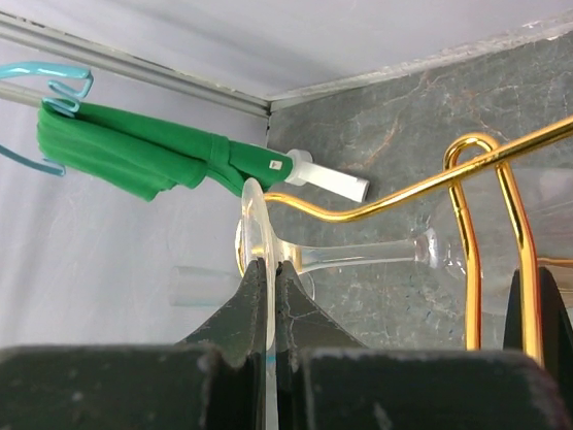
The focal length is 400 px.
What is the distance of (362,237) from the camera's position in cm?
54.2

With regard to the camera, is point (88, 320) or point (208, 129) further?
point (208, 129)

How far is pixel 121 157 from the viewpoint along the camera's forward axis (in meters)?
0.47

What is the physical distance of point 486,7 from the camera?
1.170ft

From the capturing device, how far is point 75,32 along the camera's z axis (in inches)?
25.12

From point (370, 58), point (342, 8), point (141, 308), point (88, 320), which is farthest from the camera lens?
point (141, 308)

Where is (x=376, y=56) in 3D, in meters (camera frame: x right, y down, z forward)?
(0.110, -0.194, 0.499)

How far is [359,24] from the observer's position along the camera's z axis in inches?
16.90

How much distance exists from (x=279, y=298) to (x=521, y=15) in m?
0.38

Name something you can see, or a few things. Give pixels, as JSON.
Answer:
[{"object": "wine glass", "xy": [259, 253]}]

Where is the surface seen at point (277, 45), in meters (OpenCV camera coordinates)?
(-0.012, -0.221, 0.532)

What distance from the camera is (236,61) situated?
2.066ft

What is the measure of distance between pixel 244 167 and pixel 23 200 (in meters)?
0.40

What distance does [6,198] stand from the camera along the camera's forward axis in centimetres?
64.3

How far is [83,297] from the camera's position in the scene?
0.72m

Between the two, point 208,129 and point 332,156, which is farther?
point 208,129

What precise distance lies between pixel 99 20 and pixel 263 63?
0.782 ft

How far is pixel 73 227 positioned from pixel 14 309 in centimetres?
16.7
